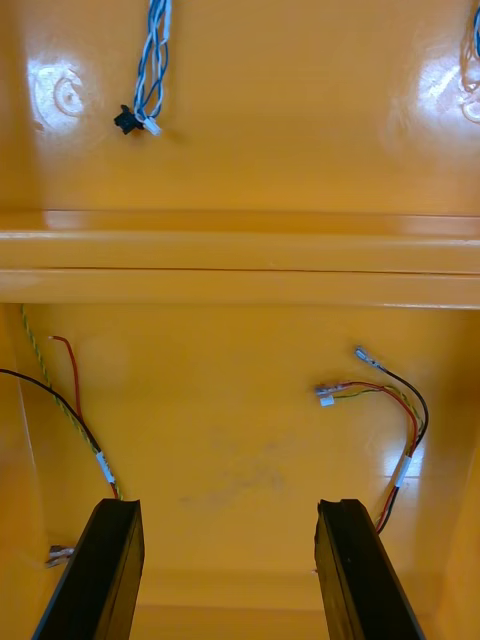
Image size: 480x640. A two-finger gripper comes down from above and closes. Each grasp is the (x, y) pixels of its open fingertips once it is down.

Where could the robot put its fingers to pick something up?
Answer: [[100, 124], [174, 119]]

